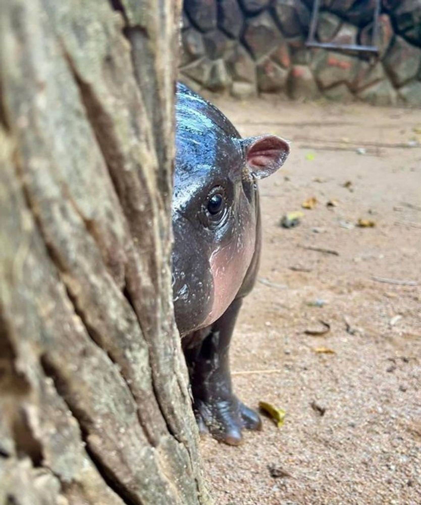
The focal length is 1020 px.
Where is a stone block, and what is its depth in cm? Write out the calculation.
Position in the image: (261, 34)
Opposite edges: (258, 59), (263, 12)
Span in the image = √((263 - 258)² + (59 - 12)²) = 47 px
True span ≈ 22.0 cm
Depth = focal length × true span / span in the image = 1020 × 22.0 / 47 = 477.4 cm
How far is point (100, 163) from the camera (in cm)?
101.9
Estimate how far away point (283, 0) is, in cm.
471.3
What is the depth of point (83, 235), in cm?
101.8
